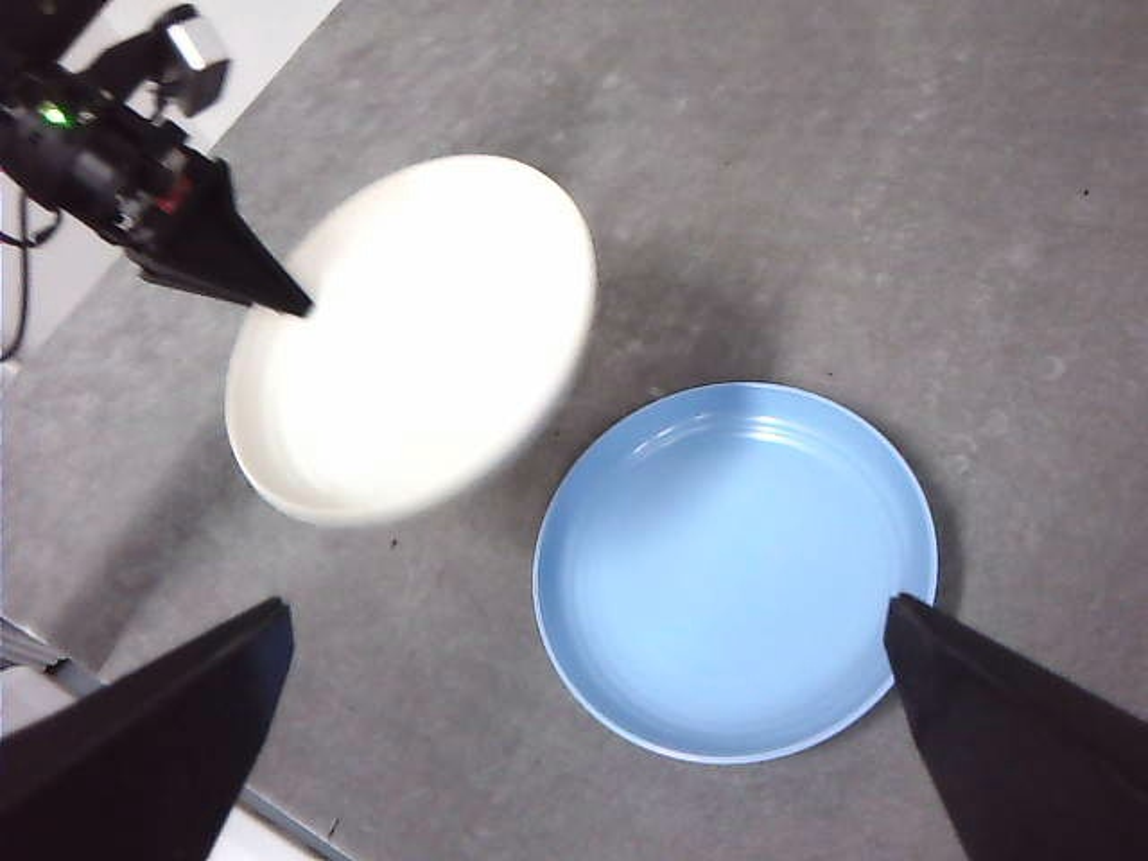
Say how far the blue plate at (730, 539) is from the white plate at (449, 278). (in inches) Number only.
7.8
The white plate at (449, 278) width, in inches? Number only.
7.7
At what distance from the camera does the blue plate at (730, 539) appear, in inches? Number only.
16.6
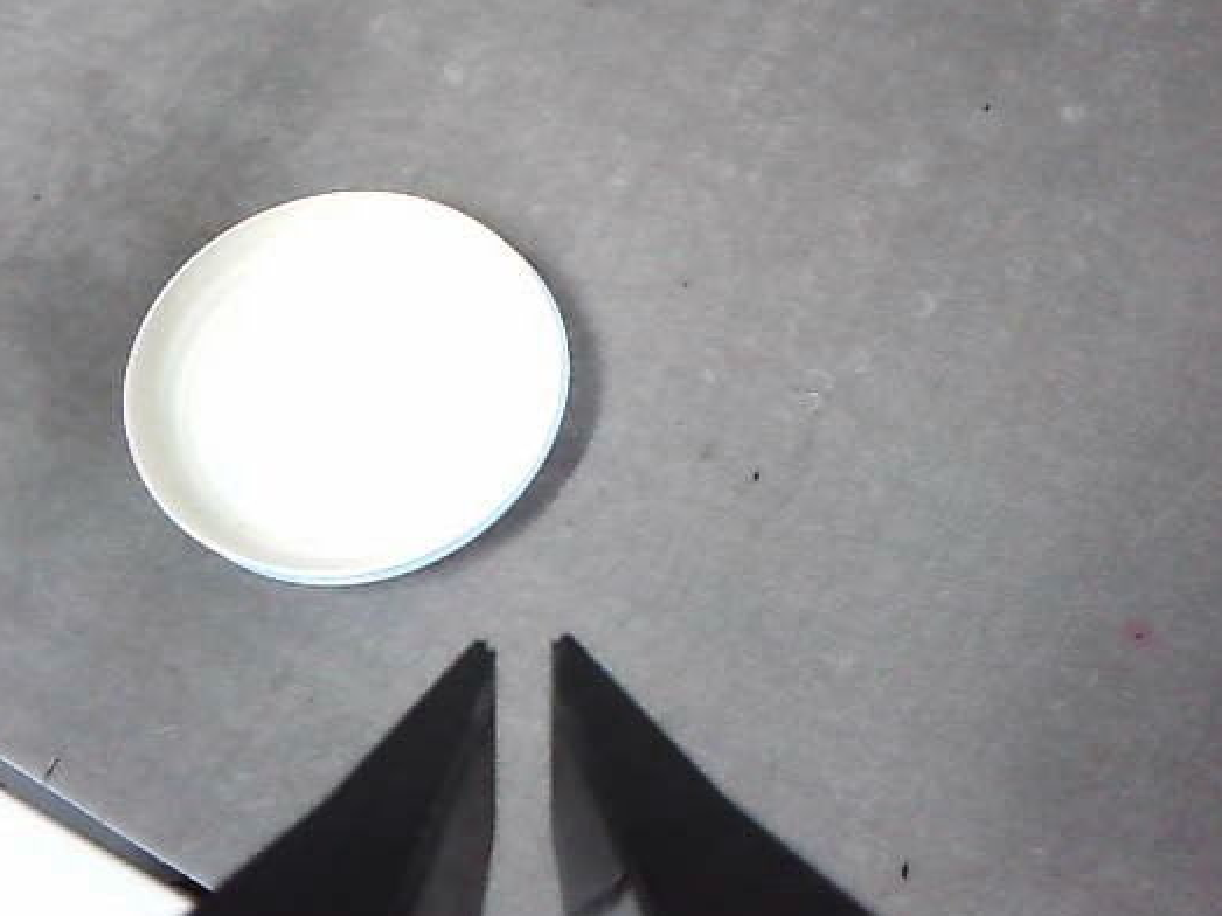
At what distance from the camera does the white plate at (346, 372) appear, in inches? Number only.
20.0
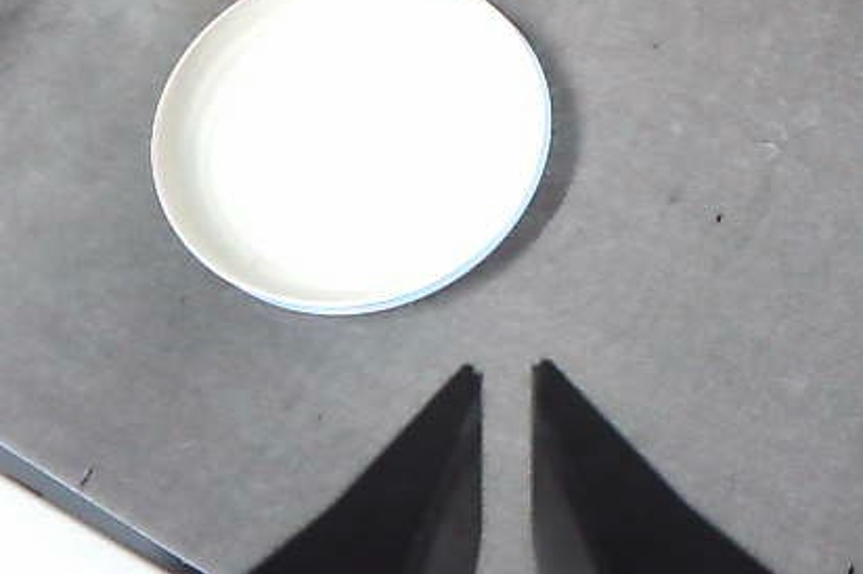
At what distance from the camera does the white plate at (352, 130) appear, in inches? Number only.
19.9
